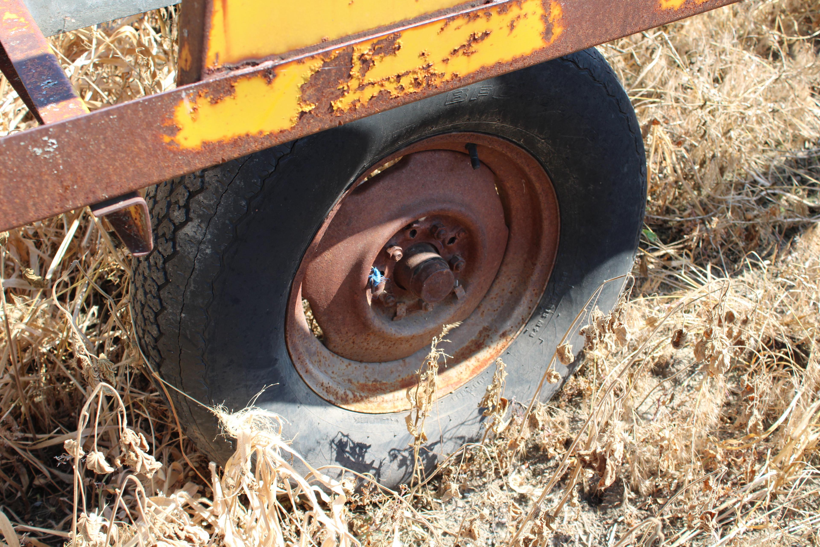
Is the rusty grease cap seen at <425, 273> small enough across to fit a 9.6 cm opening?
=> yes
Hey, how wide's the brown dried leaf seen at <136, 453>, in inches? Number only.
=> 1.5
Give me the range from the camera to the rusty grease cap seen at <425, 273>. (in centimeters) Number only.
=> 112.3
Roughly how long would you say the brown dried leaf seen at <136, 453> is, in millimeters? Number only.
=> 57
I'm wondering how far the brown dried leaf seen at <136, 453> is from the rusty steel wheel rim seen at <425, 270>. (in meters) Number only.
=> 0.415
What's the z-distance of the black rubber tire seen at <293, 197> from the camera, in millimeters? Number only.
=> 916
